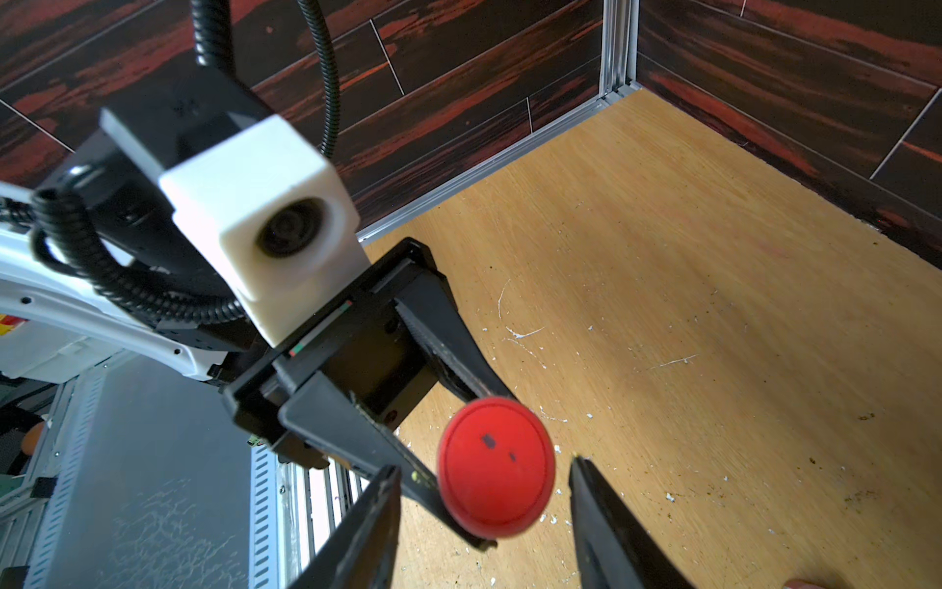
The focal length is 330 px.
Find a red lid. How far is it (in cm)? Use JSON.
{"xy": [495, 448], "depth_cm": 9.3}
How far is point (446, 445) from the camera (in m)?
0.10
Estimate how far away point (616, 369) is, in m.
0.41
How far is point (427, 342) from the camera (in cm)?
14.3
